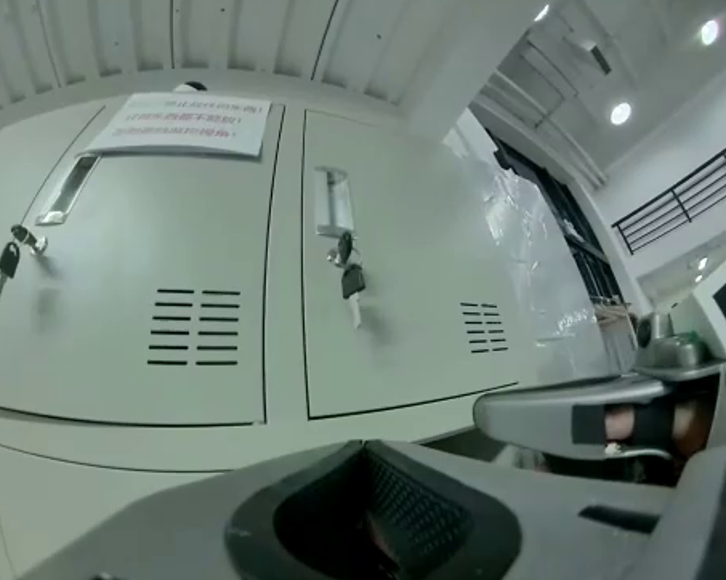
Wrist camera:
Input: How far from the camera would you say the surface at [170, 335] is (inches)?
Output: 5.7 in
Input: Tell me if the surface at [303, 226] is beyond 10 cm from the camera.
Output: Yes
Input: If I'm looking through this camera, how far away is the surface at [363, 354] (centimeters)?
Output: 19.5 cm
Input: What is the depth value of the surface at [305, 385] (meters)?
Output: 0.167 m
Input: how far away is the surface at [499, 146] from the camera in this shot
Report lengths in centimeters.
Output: 290.2 cm
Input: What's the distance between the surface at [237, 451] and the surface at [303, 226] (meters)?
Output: 0.198 m
